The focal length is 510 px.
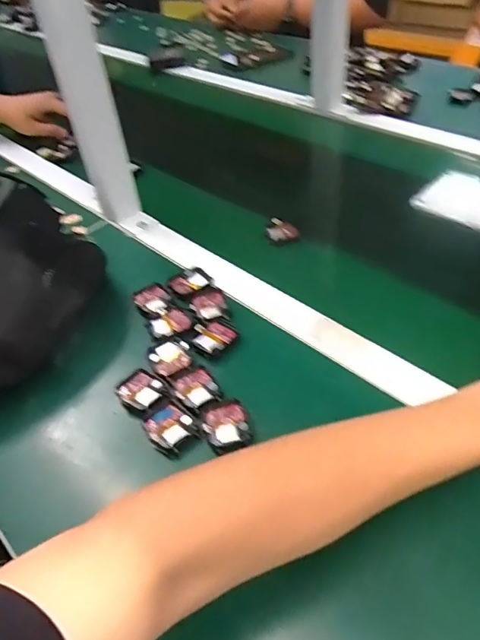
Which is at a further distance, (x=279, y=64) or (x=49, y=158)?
(x=279, y=64)

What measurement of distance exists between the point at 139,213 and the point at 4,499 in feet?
1.254

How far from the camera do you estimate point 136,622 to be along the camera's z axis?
9.16 inches

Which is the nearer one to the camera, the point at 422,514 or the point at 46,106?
the point at 422,514

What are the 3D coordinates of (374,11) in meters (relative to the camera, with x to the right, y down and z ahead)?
(0.326, -0.745, 1.222)

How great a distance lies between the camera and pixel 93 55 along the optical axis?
54.4 cm

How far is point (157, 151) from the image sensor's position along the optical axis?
1024mm

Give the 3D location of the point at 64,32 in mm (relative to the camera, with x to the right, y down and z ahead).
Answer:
(-179, -292, 514)

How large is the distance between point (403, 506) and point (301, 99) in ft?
2.630

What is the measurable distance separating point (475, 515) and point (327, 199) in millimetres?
753

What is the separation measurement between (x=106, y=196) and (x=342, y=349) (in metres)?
0.362

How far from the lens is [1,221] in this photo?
20.86 inches

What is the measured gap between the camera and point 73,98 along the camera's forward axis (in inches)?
22.30

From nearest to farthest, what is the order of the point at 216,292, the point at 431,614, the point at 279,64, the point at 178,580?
the point at 178,580 → the point at 431,614 → the point at 216,292 → the point at 279,64

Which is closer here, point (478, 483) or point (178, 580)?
point (178, 580)

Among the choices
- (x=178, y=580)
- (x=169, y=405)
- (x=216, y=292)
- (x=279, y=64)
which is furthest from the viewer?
(x=279, y=64)

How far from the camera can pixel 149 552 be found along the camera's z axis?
0.790 ft

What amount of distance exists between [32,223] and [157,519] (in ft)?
1.284

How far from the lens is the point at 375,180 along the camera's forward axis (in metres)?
0.954

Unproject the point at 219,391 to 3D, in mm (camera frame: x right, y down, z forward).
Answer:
(-19, 63, 450)

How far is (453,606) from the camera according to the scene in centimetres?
33.9

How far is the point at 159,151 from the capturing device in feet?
3.368

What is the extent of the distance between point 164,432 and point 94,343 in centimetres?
13.8
